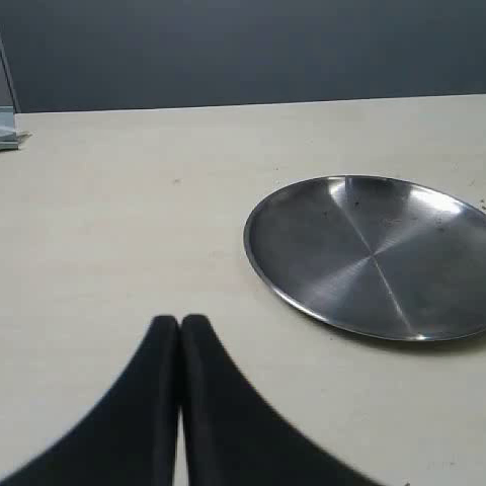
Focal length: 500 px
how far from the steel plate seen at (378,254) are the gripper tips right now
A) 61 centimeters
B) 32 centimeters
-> B
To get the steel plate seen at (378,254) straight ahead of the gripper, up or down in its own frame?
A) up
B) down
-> B
